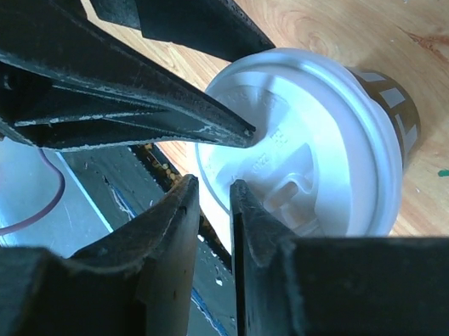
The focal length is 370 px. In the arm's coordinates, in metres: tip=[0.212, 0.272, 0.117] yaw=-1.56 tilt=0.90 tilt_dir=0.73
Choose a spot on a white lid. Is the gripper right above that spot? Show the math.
White lid: at (321, 166)
Where the gripper would land: (217, 182)
Gap right in the image ≈ 0.047 m
Gap up in the image ≈ 0.017 m
Image right, in the arm's axes = (cos(yaw), sin(yaw)) = (cos(-1.56), sin(-1.56)) = (0.011, -1.000)
Image up, in the arm's axes = (-sin(yaw), cos(yaw)) = (1.000, 0.011)
Move = gap right · image right + gap up · image up = 0.047 · (0.011, -1.000) + 0.017 · (1.000, 0.011) = (0.018, -0.047) m
Goal = tip + move = (0.212, 0.272) + (0.018, -0.047) = (0.230, 0.225) m
Distance to move = √(0.018² + (-0.047)²) = 0.050 m
Lined up (within 0.02 m)? 0.050 ≥ 0.02, so no
